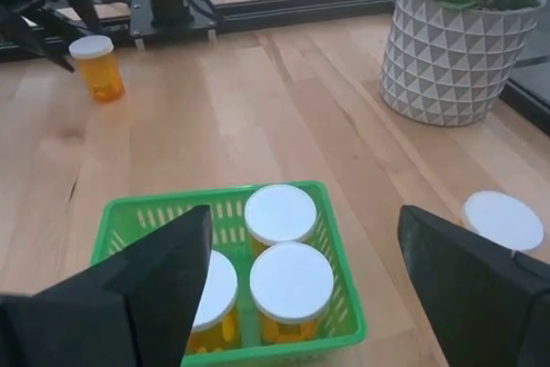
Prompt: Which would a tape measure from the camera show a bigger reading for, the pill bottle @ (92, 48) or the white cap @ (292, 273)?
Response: The pill bottle

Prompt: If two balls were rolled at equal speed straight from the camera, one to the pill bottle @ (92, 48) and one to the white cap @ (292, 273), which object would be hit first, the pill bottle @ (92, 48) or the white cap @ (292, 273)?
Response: The white cap

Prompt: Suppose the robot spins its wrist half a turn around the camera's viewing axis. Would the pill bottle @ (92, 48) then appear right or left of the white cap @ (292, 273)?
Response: Right

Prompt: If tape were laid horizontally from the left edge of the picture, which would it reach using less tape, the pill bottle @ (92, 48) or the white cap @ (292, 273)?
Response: The pill bottle

